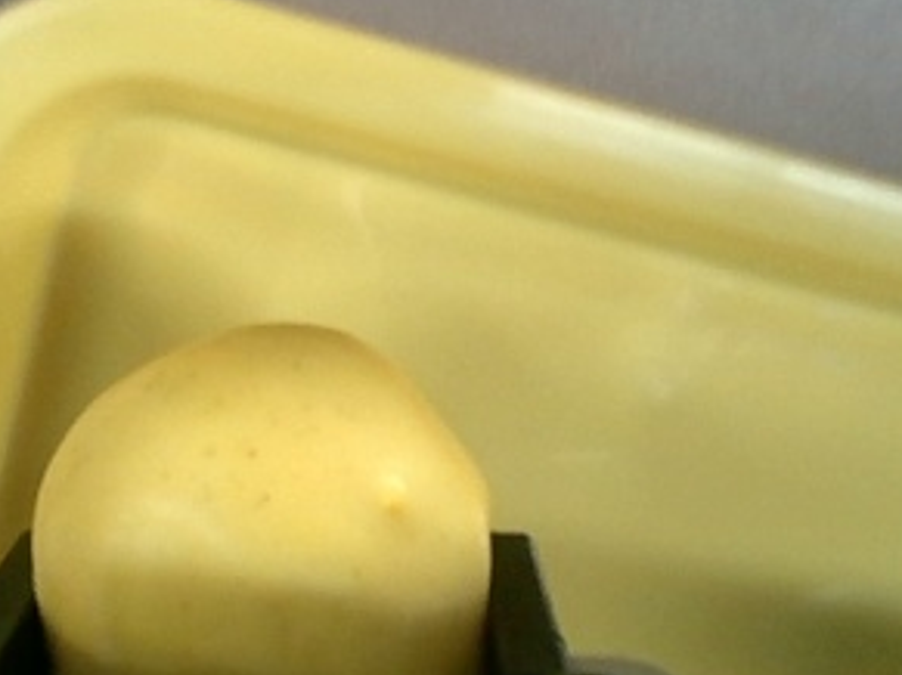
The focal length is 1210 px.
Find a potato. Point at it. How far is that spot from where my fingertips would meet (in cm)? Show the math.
Where the fingertips would meet: at (275, 646), depth ≈ 16.4 cm
Potato: at (261, 558), depth ≈ 13.0 cm
Ahead = object depth − fingertip depth = 13.0 − 16.4 = -3.4 cm
Right of the fingertips ≈ 0.1 cm
Down from the fingertips ≈ -2.3 cm
Distance = √(ahead² + right² + down²) = √((-3.4)² + 0.1² + (-2.3)²) = 4.1 cm
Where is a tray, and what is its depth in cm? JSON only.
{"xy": [841, 441], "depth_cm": 22.3}
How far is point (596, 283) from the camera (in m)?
0.214
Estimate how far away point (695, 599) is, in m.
0.227
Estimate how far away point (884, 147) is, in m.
0.213
